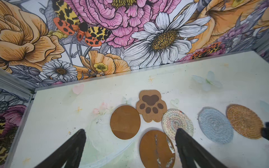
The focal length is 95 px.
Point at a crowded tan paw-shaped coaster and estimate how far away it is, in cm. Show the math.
Position in the image: (151, 106)
Edges: (151, 90), (152, 121)
Span in the image = sqrt((152 - 151)^2 + (121 - 90)^2) = 31 px
Physical span ≈ 11.7 cm
Depth = focal length * physical span / span in the image = 95 * 11.7 / 31 = 35.9 cm
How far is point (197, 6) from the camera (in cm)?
29.8
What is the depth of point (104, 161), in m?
0.293
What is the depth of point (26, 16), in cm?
24.5
